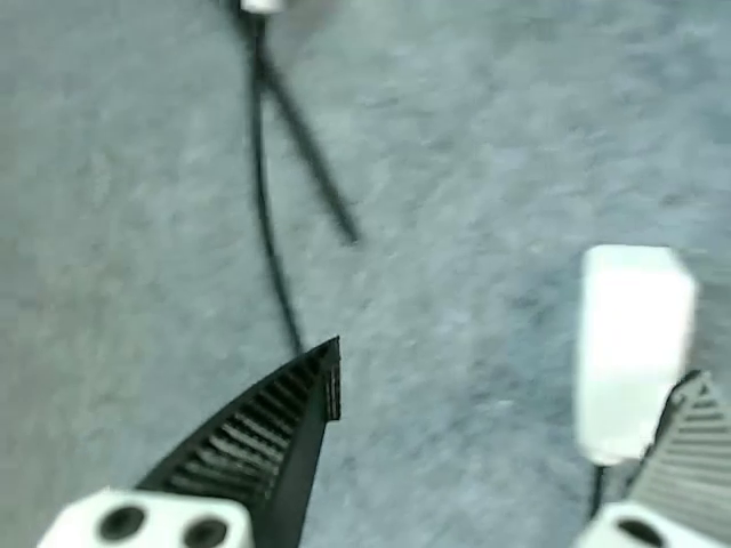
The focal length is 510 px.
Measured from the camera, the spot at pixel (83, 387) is 0.235 meters away.
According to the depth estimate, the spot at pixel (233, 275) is 0.189 meters from the camera.
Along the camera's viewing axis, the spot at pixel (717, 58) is 0.122 meters out.
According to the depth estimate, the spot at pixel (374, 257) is 0.167 meters from the camera.
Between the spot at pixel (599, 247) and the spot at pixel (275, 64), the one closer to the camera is the spot at pixel (599, 247).
